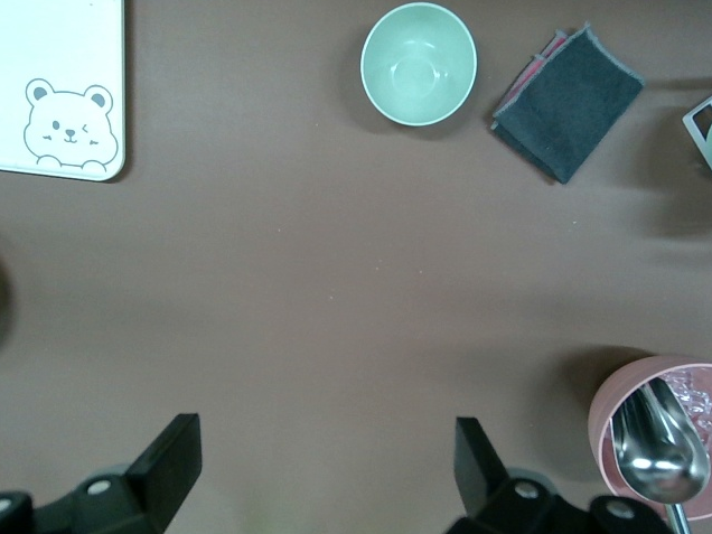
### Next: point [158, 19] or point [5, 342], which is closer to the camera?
Point [158, 19]

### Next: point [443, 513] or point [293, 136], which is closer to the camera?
Point [293, 136]

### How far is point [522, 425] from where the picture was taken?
58.1cm

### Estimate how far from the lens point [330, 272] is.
55.0cm

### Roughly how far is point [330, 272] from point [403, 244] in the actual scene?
9.8cm

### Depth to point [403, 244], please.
53.9cm

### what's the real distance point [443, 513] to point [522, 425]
17.3cm

